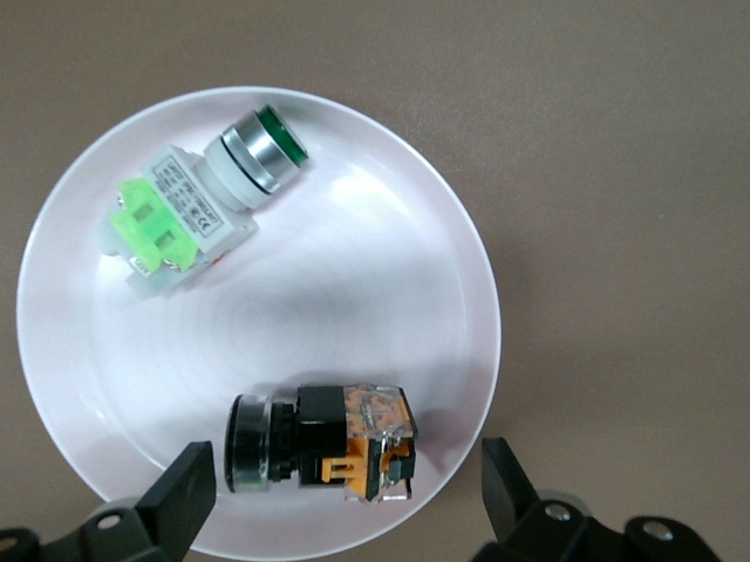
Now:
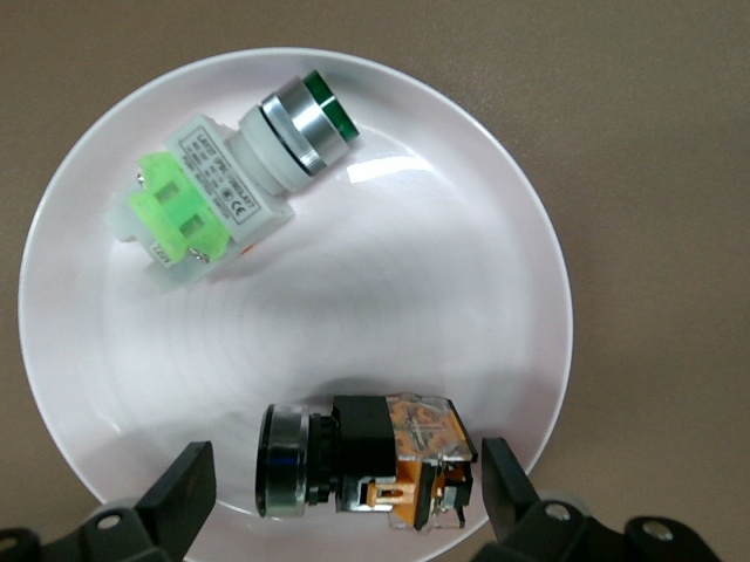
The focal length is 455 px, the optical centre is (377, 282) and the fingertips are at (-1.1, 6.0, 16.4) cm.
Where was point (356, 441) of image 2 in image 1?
[312, 424]
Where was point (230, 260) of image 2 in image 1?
[202, 269]
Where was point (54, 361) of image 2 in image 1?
[51, 366]
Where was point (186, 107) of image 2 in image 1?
[160, 138]
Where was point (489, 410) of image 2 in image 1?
[437, 396]
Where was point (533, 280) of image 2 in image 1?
[468, 279]
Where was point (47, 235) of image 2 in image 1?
[42, 253]
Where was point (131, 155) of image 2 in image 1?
[113, 181]
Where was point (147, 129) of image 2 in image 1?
[126, 158]
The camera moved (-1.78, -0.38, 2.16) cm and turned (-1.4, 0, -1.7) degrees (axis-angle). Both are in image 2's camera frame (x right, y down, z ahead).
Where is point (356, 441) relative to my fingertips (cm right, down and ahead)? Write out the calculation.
Same point in image 1: (312, 424)
Lens distortion: small
Corrected for the turn = (312, 424) rotated by (1.4, 0, 1.7) degrees = (308, 410)
Parallax in x = 308 - 356 = -48 px
Pixels from centre = 308 - 377 = -69 px
Depth = (focal length × move right - pixels from centre × move ahead) / parallax = (455 × (-1.78) - (-69) × 2.16) / (-48) = (-809.9 - (-149.04)) / (-48) = -660.86 / (-48) = 13.8 cm
Right of the camera = (x - centre x) × depth / focal length = (356 - 377) × 13.8 / 455 = -0.6 cm
Down from the camera = (y - centre y) × depth / focal length = (441 - 282) × 13.8 / 455 = 4.8 cm
Offset = (right, down, depth) - fingertips = (-0.6, 4.8, 13.8) - (-1.1, 6.0, 16.4) = (0.5, -1.2, -2.6) cm
Would the fingertips close on that exact spot? maybe
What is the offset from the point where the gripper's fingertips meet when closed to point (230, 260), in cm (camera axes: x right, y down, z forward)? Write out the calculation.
Same point in image 1: (202, 269)
Lens distortion: small
Corrected for the turn = (202, 269) rotated by (1.4, 0, 1.7) degrees = (202, 253)
Parallax in x = 202 - 230 = -28 px
Pixels from centre = 202 - 377 = -175 px
Depth = (focal length × move right - pixels from centre × move ahead) / parallax = (455 × (-1.78) - (-175) × 2.16) / (-28) = (-809.9 - (-378)) / (-28) = -431.9 / (-28) = 15.4 cm
Right of the camera = (x - centre x) × depth / focal length = (230 - 377) × 15.4 / 455 = -5.0 cm
Down from the camera = (y - centre y) × depth / focal length = (260 - 282) × 15.4 / 455 = -0.7 cm
Offset = (right, down, depth) - fingertips = (-5.0, -0.7, 15.4) - (-1.1, 6.0, 16.4) = (-3.9, -6.7, -1.0) cm
Would the fingertips close on that exact spot? no
